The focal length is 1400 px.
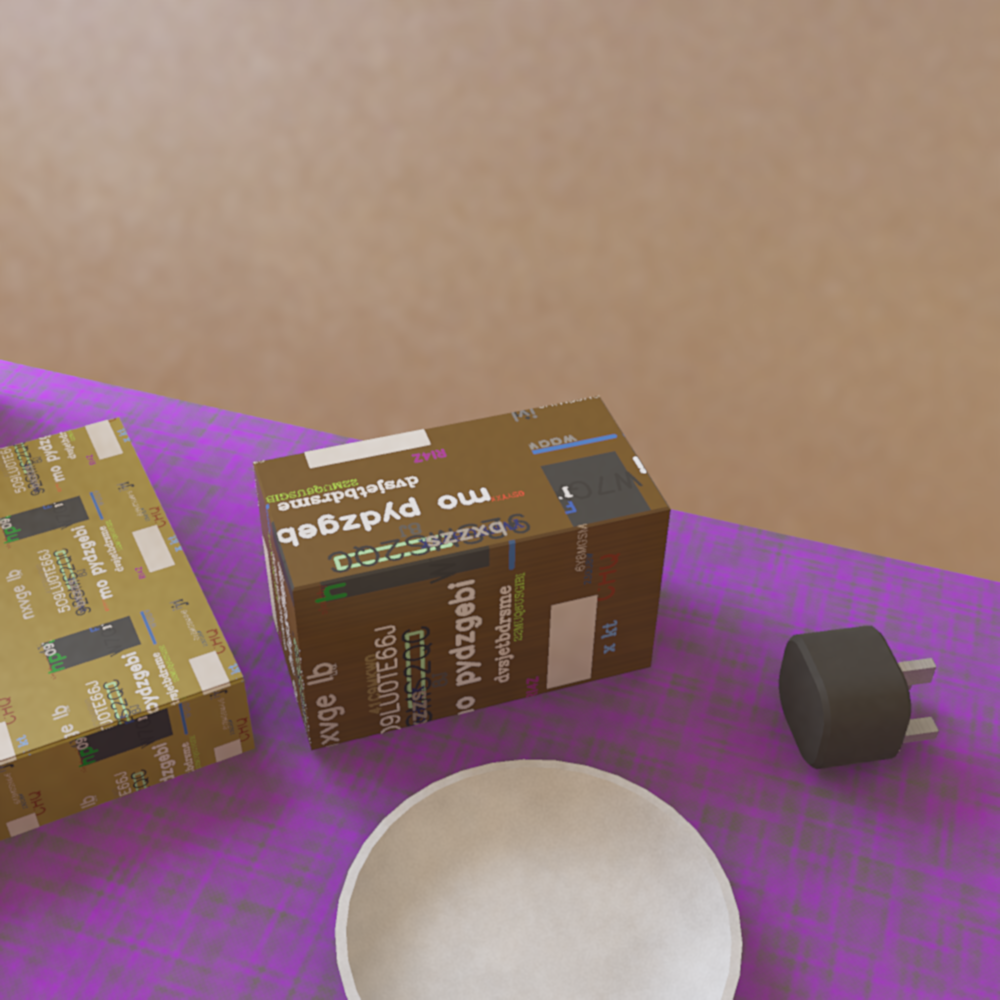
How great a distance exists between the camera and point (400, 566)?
43.6 centimetres

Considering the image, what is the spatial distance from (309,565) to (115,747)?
0.288ft

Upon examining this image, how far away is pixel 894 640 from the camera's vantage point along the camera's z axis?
52.2cm

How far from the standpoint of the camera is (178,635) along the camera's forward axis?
471mm

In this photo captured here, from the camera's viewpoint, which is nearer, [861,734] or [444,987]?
[444,987]

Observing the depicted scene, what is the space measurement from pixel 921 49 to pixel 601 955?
17.03 inches

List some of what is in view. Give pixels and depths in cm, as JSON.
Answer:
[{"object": "box", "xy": [460, 566], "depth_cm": 44.4}]

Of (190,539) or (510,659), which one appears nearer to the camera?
(510,659)

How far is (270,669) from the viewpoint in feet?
1.66

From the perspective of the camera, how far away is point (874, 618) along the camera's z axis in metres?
0.53

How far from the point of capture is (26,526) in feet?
1.67

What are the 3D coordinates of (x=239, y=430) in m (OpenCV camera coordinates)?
(-0.113, -0.030, 0.610)

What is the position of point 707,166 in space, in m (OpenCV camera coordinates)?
(0.104, -0.167, 0.703)

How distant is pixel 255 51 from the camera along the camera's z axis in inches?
29.26

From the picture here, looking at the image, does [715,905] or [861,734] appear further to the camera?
[861,734]

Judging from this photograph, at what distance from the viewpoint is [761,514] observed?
2.738 ft

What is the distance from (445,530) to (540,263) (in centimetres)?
35.4

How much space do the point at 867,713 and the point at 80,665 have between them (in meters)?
0.26
